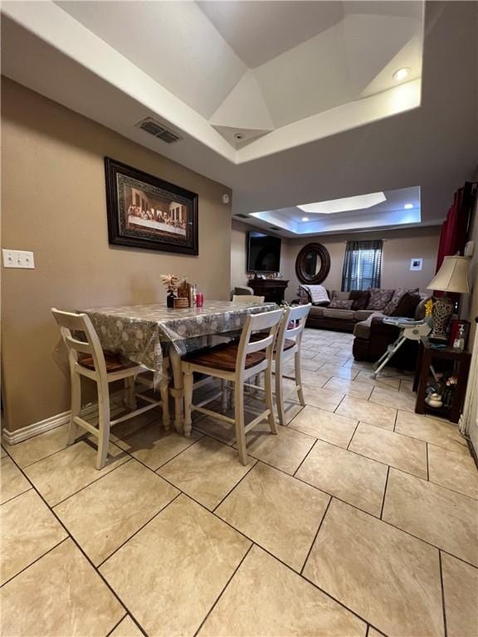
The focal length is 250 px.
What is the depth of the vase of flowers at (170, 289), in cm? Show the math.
Endpoints: (166, 274), (173, 308)
Real size: about 27.0 cm
Apparent size = sqrt((173 - 166)^2 + (308 - 274)^2) = 35 px
Distance = focal length * real size / apparent size = 250 * 27.0 / 35 = 192.9 cm
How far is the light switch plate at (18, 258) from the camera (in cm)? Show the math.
Endpoints: (2, 258), (34, 260)
Real size: about 20.2 cm
Apparent size = sqrt((34 - 2)^2 + (260 - 258)^2) = 32 px
Distance = focal length * real size / apparent size = 250 * 20.2 / 32 = 157.8 cm
